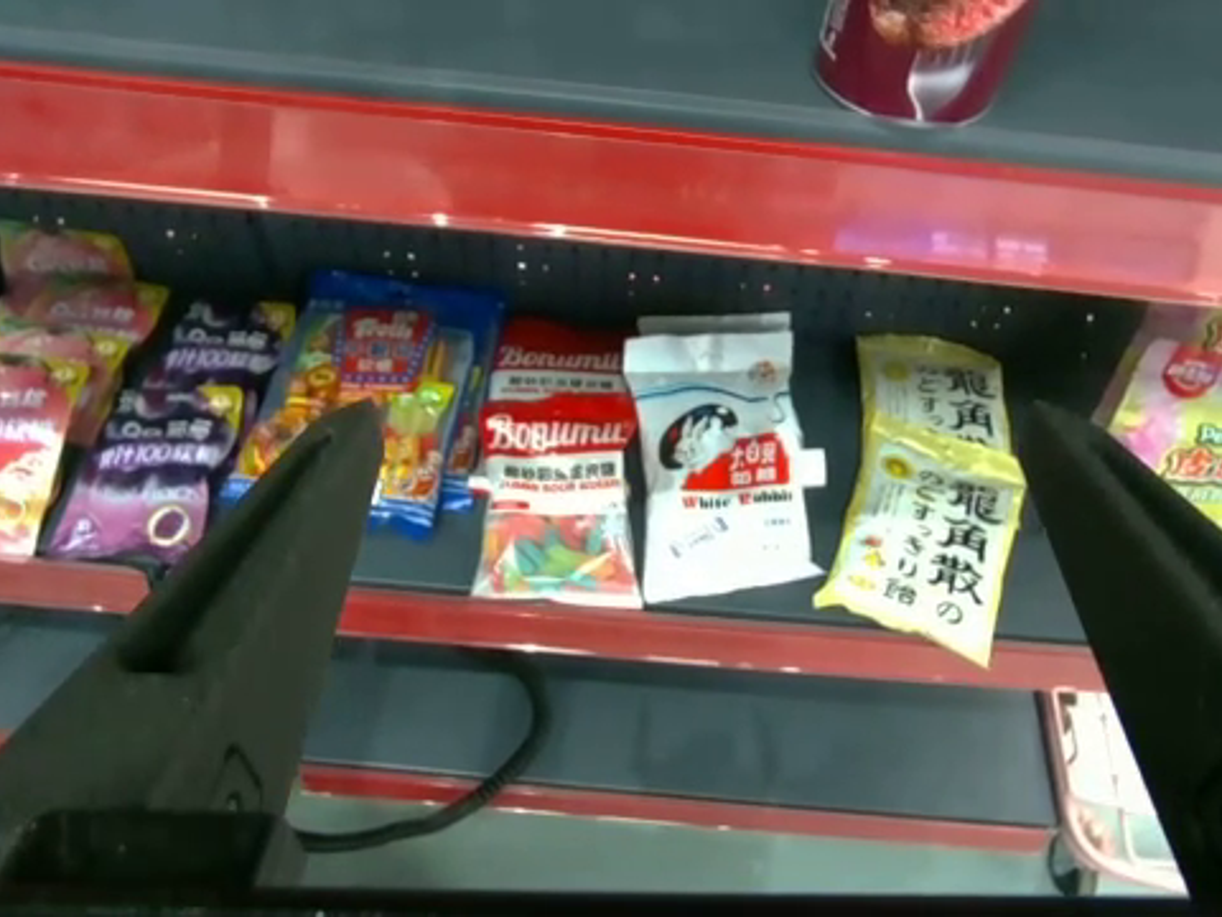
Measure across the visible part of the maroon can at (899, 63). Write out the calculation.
True size ≈ 6.2 cm
Edge pixels: (815, 63), (1009, 63)
Size in pixels = 1009 − 815 = 194 px
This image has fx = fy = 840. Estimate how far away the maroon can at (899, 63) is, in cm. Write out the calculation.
Distance = focal length × true size ÷ size in pixels = 840 × 6.2 ÷ 194 = 26.8 cm
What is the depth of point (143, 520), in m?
0.630
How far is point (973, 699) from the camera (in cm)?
102.4
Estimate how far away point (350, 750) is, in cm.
94.3
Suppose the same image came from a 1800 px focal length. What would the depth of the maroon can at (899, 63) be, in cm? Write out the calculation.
Distance = focal length × true size ÷ size in pixels = 1800 × 6.2 ÷ 194 = 57.5 cm
